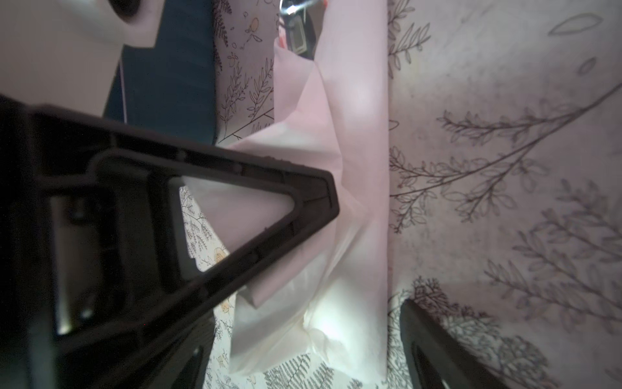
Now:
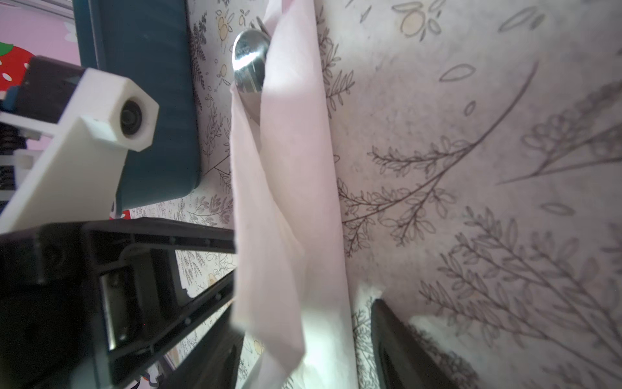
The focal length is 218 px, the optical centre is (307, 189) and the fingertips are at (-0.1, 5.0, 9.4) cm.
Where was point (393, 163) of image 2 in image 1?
[470, 130]
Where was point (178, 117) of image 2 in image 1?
[194, 74]
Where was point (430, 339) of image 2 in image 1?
[490, 322]
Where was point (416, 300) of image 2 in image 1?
[479, 280]
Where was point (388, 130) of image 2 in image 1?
[468, 92]
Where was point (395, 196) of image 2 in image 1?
[467, 168]
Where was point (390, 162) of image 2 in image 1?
[466, 129]
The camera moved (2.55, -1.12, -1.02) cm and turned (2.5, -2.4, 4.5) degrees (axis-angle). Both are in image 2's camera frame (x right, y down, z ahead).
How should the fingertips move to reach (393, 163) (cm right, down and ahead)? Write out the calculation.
Same point in image 1: (470, 130)
Lens distortion: small
Without the rotation = (470, 130) rotated by (-2.5, 2.4, -4.5) degrees = (478, 125)
Shift in x = 478 - 393 = 85 px
Pixels from centre = 478 - 307 = 171 px
Depth = (focal length * move right - pixels from centre * move ahead) / shift = (218 * 2.55 - 171 * (-1.02)) / 85 = (555.9 - (-174.42)) / 85 = 730.32 / 85 = 8.6 cm
Right of the camera = (x - centre x) * depth / focal length = (393 - 307) * 8.6 / 218 = 3.4 cm
Down from the camera = (y - centre y) * depth / focal length = (163 - 189) * 8.6 / 218 = -1.0 cm
From the fingertips = (right, down, depth) - fingertips = (3.4, -1.0, 8.6) - (-0.1, 5.0, 9.4) = (3.5, -6.0, -0.8) cm
Would closing now pinch that exact spot? no
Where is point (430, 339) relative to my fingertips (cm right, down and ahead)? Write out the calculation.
Same point in image 1: (490, 322)
Lens distortion: small
Without the rotation = (490, 322) rotated by (-2.5, 2.4, -4.5) degrees = (523, 325)
Shift in x = 523 - 430 = 93 px
Pixels from centre = 523 - 307 = 216 px
Depth = (focal length * move right - pixels from centre * move ahead) / shift = (218 * 2.55 - 216 * (-1.02)) / 93 = (555.9 - (-220.32)) / 93 = 776.22 / 93 = 8.3 cm
Right of the camera ~ 4.7 cm
Down from the camera ~ 5.4 cm
From the fingertips = (right, down, depth) - fingertips = (4.7, 5.4, 8.3) - (-0.1, 5.0, 9.4) = (4.8, 0.4, -1.1) cm
Would closing now pinch that exact spot? maybe
